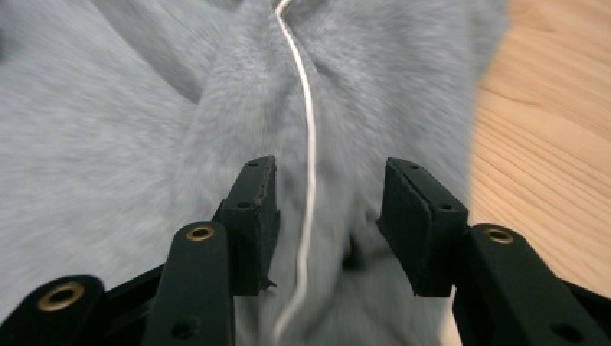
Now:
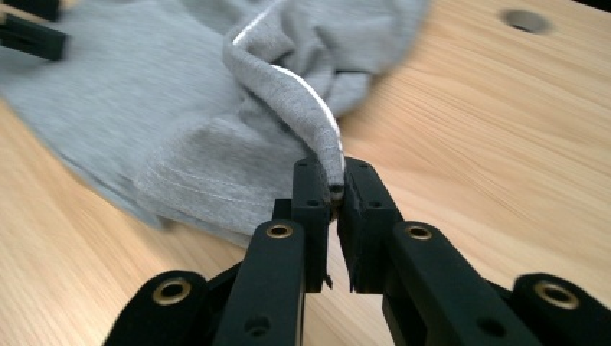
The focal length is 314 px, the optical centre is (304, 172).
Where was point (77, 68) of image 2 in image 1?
out of view
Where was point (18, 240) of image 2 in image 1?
out of view
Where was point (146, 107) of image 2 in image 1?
[33, 174]
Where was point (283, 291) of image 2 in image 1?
on the gripper
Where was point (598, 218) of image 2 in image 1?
out of view
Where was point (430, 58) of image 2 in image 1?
[521, 73]
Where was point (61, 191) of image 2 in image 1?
out of view
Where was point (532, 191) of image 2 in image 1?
out of view
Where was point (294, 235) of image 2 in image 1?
on the gripper
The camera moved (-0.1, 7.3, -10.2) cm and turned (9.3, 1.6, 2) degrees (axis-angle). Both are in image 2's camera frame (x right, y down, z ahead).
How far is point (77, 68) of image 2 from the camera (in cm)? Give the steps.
Match in image 1: out of view, so can't triangulate
Estimated depth ≈ 24.9 cm
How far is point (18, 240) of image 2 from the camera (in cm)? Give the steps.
Match in image 1: out of view, so can't triangulate
Estimated depth ≈ 16.7 cm
